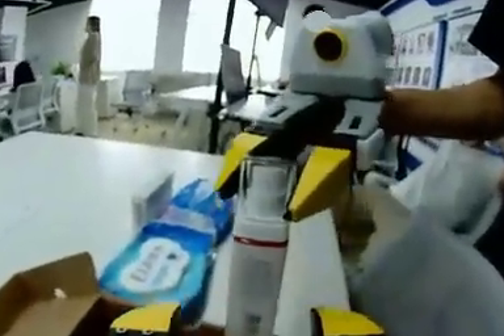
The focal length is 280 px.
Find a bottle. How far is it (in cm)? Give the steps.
Location: (267, 179)
Edges: (231, 254), (284, 260)
Size in pixels = sqrt((284 - 231)**2 + (260 - 254)**2) = 53 px
Physical size ~ 2.7 cm
Depth = focal length * physical size / size in pixels = 280 * 2.7 / 53 = 14.3 cm
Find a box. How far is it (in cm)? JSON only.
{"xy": [47, 316], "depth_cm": 19.0}
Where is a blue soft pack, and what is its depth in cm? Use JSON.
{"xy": [164, 264], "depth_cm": 33.0}
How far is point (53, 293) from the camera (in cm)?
22.5
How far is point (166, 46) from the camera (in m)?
4.13
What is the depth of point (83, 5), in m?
3.76
